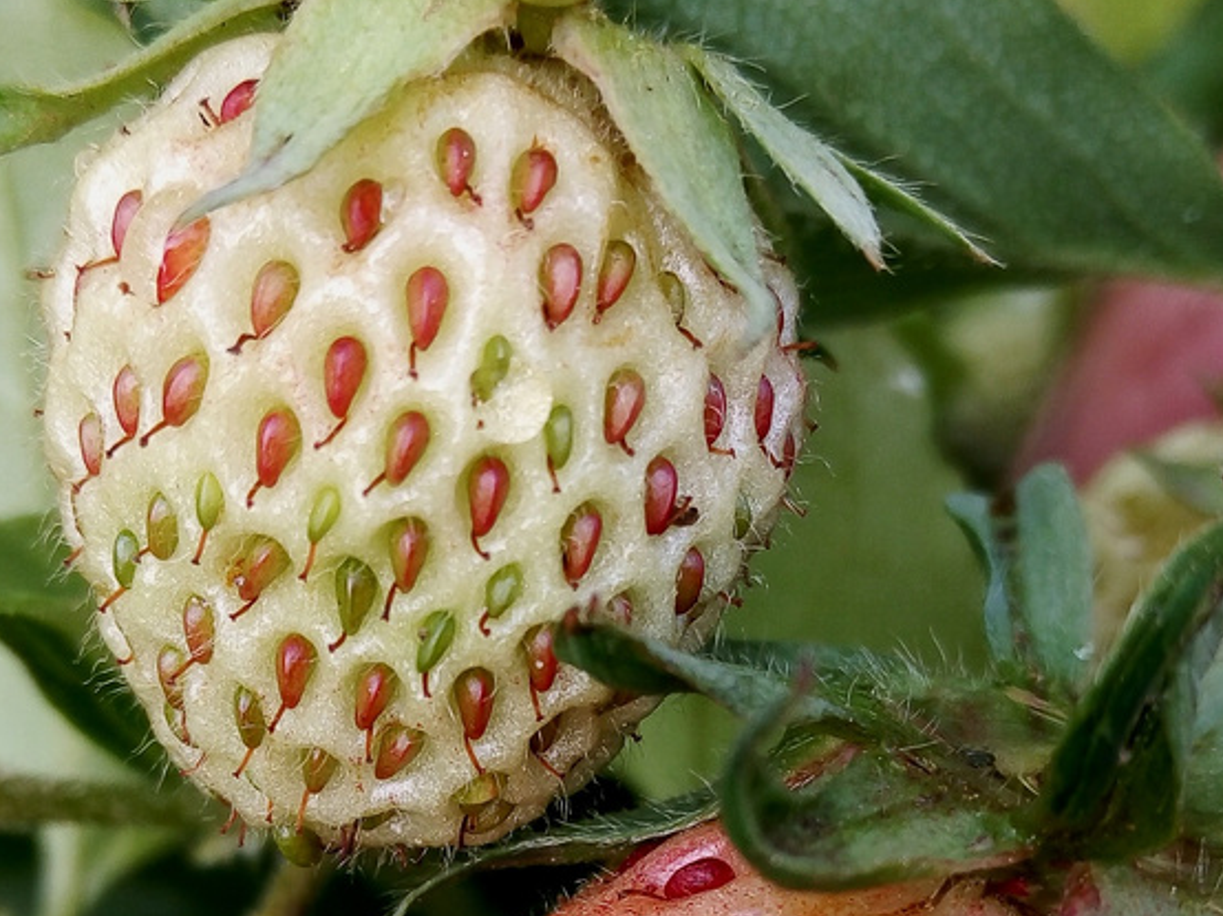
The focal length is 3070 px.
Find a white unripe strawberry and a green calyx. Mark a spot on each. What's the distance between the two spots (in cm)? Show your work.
White unripe strawberry: pixel (402, 446), depth ≈ 8.0 cm
Green calyx: pixel (453, 25), depth ≈ 8.0 cm
Difference across the image ≈ 1.1 cm
Depth difference = 8.0 − 8.0 = 0.0 cm
Total distance = √(difference across the image² + depth difference²) = √(1.1² + 0.0²) = 1.1 cm
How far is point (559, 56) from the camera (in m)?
0.082
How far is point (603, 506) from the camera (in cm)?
8.1
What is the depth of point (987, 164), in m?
0.100
